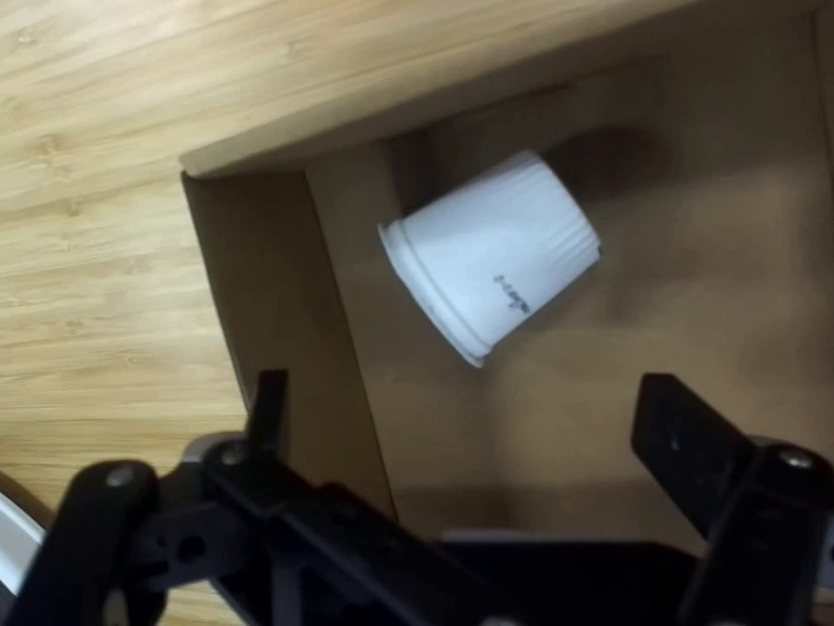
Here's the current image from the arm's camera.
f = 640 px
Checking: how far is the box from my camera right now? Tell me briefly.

Approximately 0.173 m.

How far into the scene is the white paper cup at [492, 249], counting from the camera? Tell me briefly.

Its depth is about 0.161 m.

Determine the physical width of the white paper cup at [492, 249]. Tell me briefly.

That'd be about 0.046 m.

